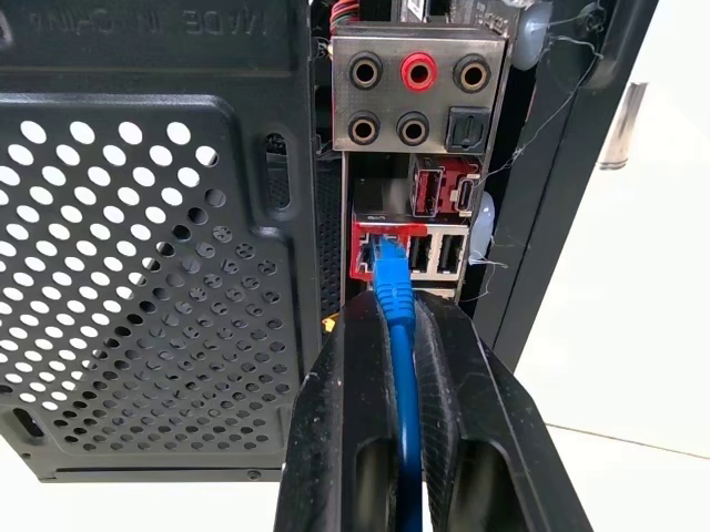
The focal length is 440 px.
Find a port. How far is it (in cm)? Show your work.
Location: (452, 243)
Edges: (447, 273), (453, 235)
Size in pixels = √((453 − 447)² + (273 − 235)²) = 38 px
Real size ≈ 1.1 cm
Depth = focal length × real size ÷ size in pixels = 440 × 1.1 ÷ 38 = 12.7 cm
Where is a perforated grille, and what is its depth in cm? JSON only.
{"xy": [149, 338], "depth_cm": 14.0}
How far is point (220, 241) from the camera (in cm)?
12.0
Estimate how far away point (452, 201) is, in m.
0.120
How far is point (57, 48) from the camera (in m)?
0.090
